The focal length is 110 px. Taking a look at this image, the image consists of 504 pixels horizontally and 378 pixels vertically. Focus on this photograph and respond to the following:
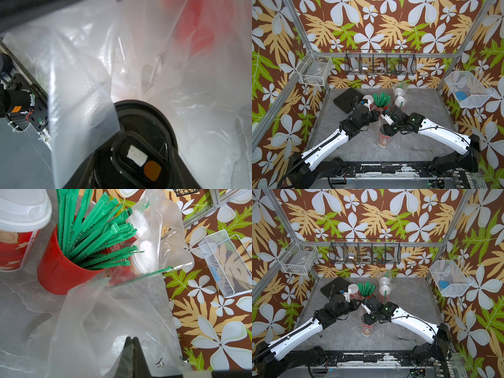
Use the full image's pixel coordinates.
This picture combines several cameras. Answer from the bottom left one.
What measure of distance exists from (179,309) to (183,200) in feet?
1.872

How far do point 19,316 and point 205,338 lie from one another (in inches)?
29.84

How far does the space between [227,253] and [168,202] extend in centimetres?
47.9

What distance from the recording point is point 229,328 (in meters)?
0.514

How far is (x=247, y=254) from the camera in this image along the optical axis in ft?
1.577

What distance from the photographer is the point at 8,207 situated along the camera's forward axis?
0.116 m

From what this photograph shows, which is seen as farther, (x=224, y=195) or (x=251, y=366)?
(x=224, y=195)

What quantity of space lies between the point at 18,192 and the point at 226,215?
81.0 centimetres

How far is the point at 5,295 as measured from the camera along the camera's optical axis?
0.751ft

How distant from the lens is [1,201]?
113 mm

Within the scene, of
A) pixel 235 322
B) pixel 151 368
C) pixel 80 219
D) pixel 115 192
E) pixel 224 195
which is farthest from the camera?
pixel 224 195

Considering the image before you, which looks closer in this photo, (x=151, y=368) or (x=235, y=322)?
(x=151, y=368)

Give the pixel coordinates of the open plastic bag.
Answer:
(111, 320)

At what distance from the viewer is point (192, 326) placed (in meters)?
0.634

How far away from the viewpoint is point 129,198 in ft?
1.629

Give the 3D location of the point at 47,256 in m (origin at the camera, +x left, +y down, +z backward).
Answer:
(0.140, -0.046, -0.206)

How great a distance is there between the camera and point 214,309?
561 mm

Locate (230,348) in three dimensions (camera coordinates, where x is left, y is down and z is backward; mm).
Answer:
(-495, 287, -506)
